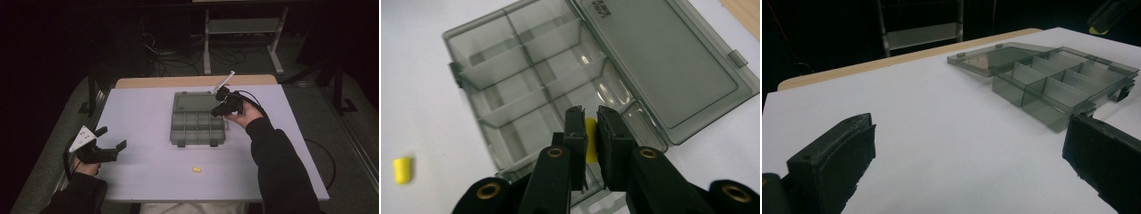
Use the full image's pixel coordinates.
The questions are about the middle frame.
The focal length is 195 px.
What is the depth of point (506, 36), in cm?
22.8
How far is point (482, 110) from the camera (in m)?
0.210
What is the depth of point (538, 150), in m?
0.184
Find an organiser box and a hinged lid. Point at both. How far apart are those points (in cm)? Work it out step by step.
Organiser box: at (515, 76), depth ≈ 22.0 cm
Hinged lid: at (667, 67), depth ≈ 21.8 cm
Offset across the image ≈ 17.1 cm
Depth offset = 22.0 - 21.8 = 0.2 cm
Distance = sqrt(offset across the image^2 + depth offset^2) = sqrt(17.1^2 + 0.2^2) = 17.1 cm
